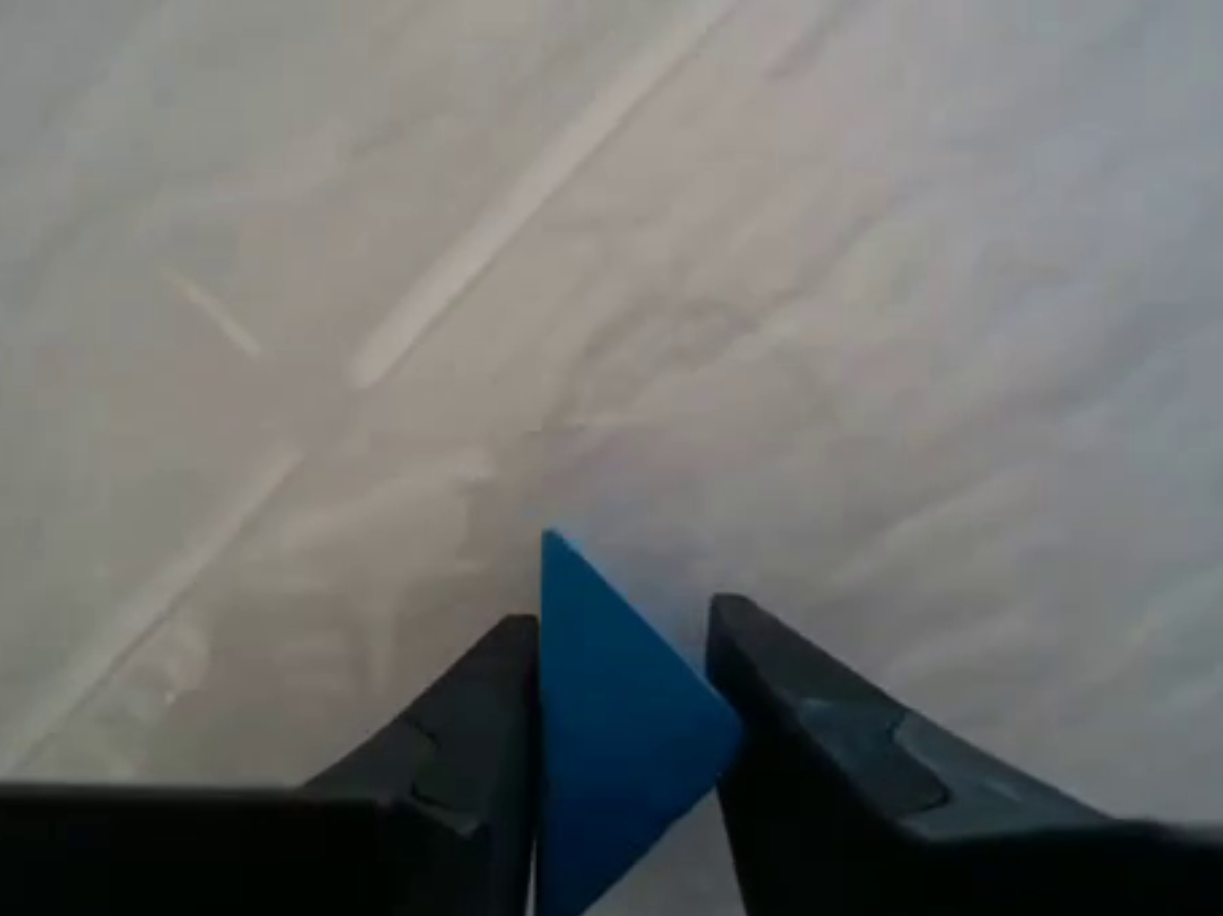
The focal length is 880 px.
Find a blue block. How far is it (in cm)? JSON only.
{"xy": [639, 726], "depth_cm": 8.3}
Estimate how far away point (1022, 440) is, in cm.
10.9
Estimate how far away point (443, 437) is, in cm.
11.4
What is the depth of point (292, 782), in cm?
11.4
